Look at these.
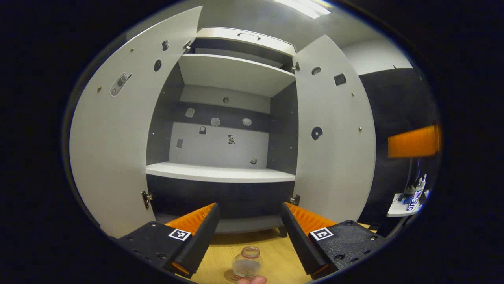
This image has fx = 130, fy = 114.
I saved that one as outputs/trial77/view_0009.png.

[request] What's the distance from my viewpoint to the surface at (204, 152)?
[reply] 55.0 cm
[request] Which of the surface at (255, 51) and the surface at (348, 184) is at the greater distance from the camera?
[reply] the surface at (255, 51)
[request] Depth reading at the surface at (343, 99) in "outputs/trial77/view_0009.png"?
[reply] 24.1 cm
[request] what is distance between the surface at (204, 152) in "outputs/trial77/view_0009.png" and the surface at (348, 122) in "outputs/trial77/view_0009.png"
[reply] 56.0 cm
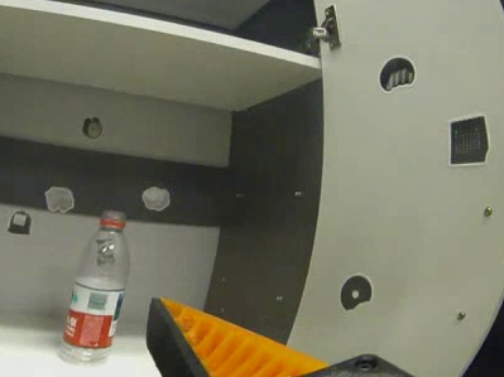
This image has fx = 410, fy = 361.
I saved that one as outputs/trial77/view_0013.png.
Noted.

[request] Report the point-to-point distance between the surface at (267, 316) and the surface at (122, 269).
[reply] 22.8 cm
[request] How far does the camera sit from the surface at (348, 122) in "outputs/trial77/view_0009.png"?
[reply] 23.3 cm
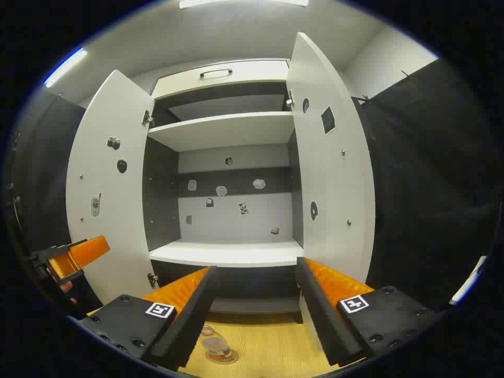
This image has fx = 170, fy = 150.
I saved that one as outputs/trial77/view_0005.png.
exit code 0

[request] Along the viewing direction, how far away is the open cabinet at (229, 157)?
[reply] 77.5 cm
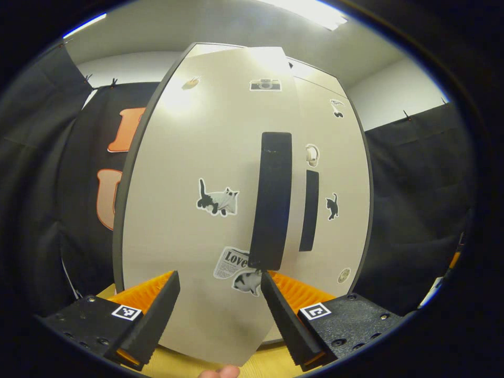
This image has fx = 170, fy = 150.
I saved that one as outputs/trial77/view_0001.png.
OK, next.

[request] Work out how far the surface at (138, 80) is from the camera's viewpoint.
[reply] 65.5 cm
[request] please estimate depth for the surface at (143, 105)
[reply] 62.2 cm
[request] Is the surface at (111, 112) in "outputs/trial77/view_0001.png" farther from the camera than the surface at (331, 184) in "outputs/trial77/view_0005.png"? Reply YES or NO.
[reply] YES
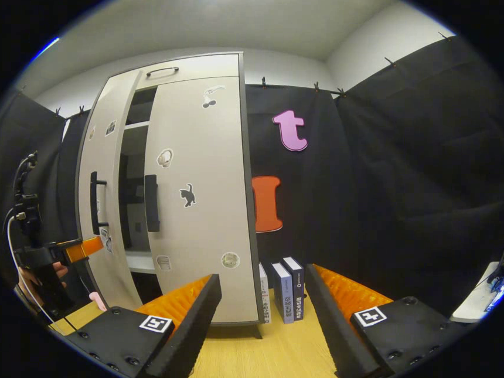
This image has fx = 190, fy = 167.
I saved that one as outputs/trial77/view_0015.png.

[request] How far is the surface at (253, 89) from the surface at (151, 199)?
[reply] 105.6 cm
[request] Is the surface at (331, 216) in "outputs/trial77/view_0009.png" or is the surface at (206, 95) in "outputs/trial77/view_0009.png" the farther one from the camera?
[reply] the surface at (206, 95) in "outputs/trial77/view_0009.png"
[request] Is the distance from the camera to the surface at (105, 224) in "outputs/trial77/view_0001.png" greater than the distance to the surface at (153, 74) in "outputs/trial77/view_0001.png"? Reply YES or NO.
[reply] NO
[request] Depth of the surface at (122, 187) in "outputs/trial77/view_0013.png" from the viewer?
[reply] 62.1 cm
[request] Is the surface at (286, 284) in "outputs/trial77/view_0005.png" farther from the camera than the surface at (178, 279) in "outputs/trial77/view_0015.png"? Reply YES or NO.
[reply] YES
